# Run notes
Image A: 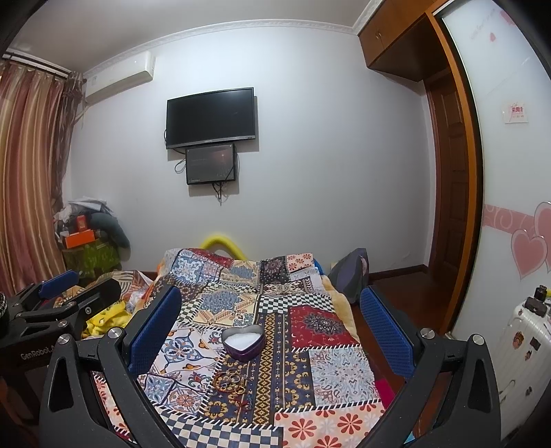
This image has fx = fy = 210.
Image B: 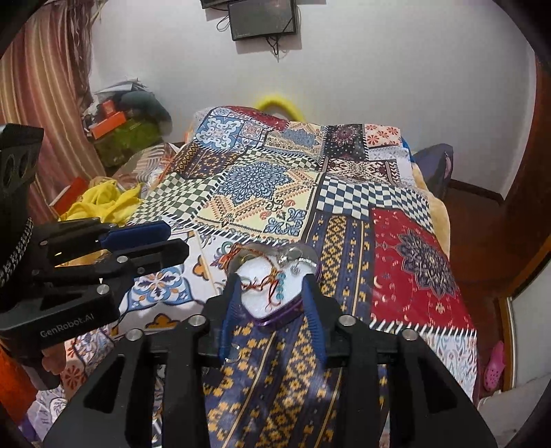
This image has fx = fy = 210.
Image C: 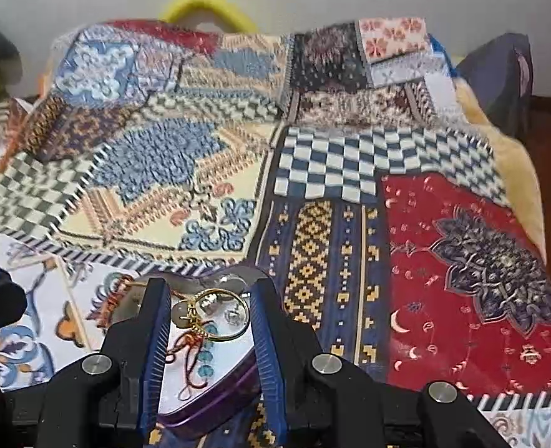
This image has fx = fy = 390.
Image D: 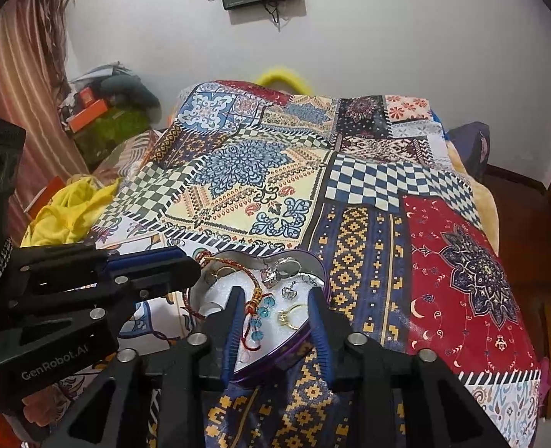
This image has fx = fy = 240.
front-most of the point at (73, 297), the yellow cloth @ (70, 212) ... point at (73, 297)
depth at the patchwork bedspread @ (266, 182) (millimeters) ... 267
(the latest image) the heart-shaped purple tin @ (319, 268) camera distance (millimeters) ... 156
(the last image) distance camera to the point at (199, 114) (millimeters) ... 533
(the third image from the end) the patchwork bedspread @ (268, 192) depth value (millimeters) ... 338
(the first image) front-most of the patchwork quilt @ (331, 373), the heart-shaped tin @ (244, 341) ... patchwork quilt
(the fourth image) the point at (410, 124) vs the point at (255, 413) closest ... point at (255, 413)
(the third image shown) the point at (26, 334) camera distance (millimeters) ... 230
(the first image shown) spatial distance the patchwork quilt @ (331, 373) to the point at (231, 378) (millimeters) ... 193
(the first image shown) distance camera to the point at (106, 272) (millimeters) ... 1436
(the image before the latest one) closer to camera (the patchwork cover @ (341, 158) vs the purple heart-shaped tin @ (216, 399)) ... purple heart-shaped tin
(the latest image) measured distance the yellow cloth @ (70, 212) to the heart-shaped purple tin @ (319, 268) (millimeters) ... 670
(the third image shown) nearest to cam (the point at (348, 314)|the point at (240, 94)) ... point at (348, 314)
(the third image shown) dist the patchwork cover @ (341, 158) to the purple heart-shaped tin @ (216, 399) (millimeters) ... 237
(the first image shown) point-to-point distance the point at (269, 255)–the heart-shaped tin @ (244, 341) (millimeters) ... 1338
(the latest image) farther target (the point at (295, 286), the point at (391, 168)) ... point at (391, 168)
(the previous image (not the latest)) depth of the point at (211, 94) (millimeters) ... 549
